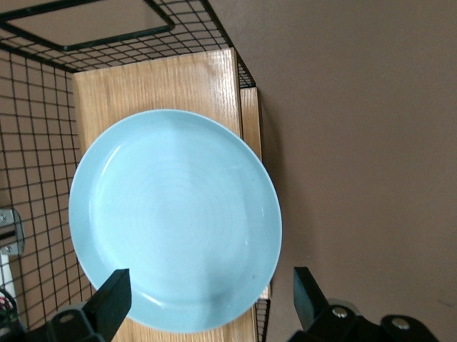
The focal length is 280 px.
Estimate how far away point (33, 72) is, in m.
0.445
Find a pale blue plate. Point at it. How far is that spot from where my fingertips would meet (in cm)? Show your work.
Where the fingertips would meet: pixel (212, 272), depth ≈ 16.4 cm
Pale blue plate: pixel (173, 199), depth ≈ 22.5 cm
Ahead = object depth - fingertip depth = 22.5 - 16.4 = 6.1 cm
Right of the fingertips ≈ -3.5 cm
Down from the fingertips ≈ -3.7 cm
Total distance = sqrt(ahead^2 + right^2 + down^2) = sqrt(6.1^2 + (-3.5)^2 + (-3.7)^2) = 7.9 cm
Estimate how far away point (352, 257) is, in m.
0.365
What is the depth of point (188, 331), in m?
0.217
